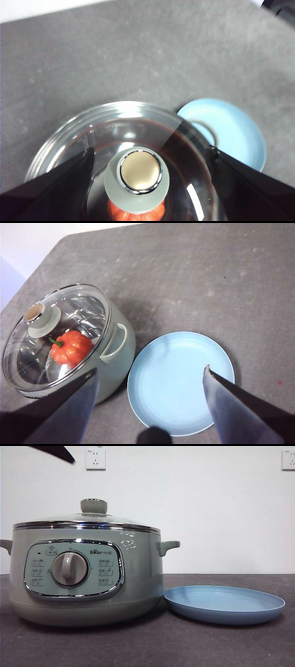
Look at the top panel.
Seen from the wrist camera, the round knob @ (139, 172) sits off the gripper axis vertically, at 6 cm down.
The side-to-side move that centers the gripper on the round knob @ (139, 172) is 1 cm to the left.
Counting only the direction the gripper points, the round knob @ (139, 172) is ahead of the jaw tips by 6 cm.
